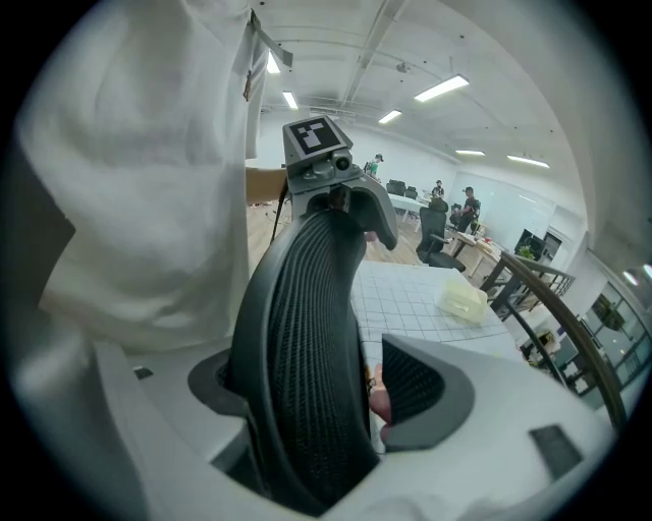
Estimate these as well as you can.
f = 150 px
(1) Which lies at a shorter distance from the camera: pixel (385, 136) or pixel (388, 312)?
Solution: Weighing pixel (385, 136) against pixel (388, 312) for camera distance, the nearer is pixel (388, 312).
(2) i need the depth for pixel (430, 133)
Solution: The depth of pixel (430, 133) is 13.0 feet.
(3) closer to camera: pixel (372, 384) or pixel (255, 207)?
Solution: Looking at pixel (372, 384) and pixel (255, 207), what sits nearer the lens is pixel (372, 384).
(4) Which is farther away in this picture, pixel (402, 261) or pixel (402, 163)?
Solution: Between pixel (402, 261) and pixel (402, 163), the greater distance from the camera belongs to pixel (402, 163).
(5) Now find how far pixel (385, 136) is from pixel (402, 261).
Solution: Pixel (385, 136) lies at a distance from pixel (402, 261) of about 15.3 feet.
